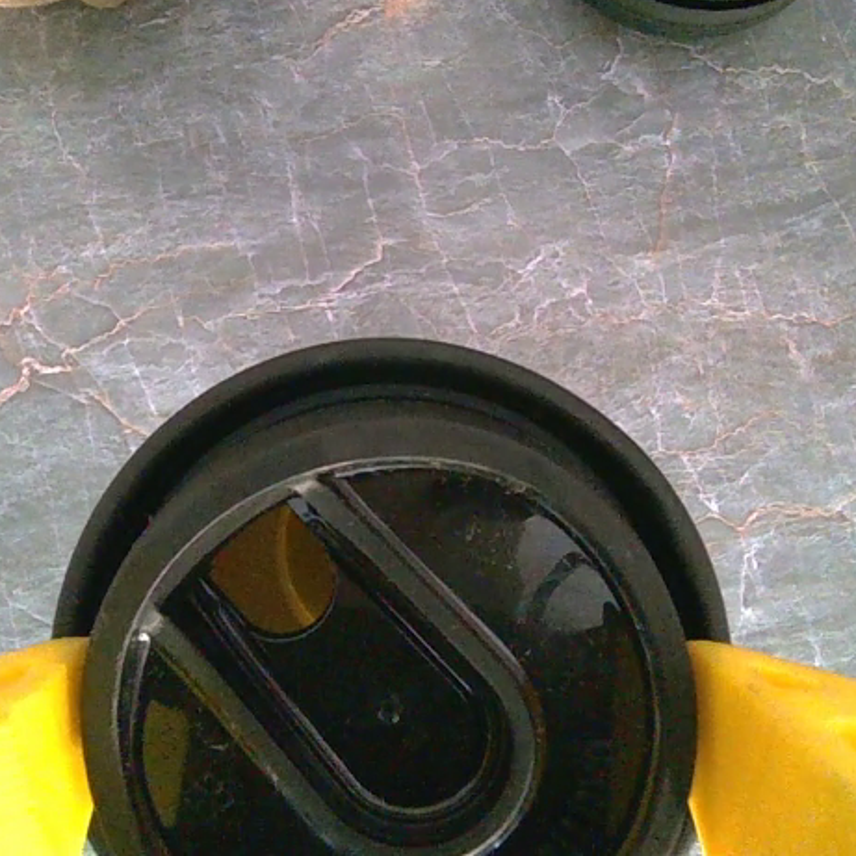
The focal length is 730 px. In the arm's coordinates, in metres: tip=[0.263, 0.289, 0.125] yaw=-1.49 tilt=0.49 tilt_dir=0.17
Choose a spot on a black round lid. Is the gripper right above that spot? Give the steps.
Black round lid: at (390, 595)
Going straight down, the gripper lands at: (394, 677)
Error right in the image ≈ 0.000 m
Error up in the image ≈ 0.013 m
Image right, in the arm's axes = (cos(yaw), sin(yaw)) = (cos(-1.49), sin(-1.49)) = (0.081, -0.997)
Image up, in the arm's axes = (-sin(yaw), cos(yaw)) = (0.997, 0.081)
Move = error right * image right + error up * image up = 0.000 * (0.081, -0.997) + 0.013 * (0.997, 0.081) = (0.013, 0.001) m
Target = tip + move = (0.263, 0.289) + (0.013, 0.001) = (0.276, 0.290) m
Length of the move = sqrt(0.013^2 + 0.001^2) = 0.013 m
Lined up (within 0.02 m)? 0.013 < 0.02, so yes
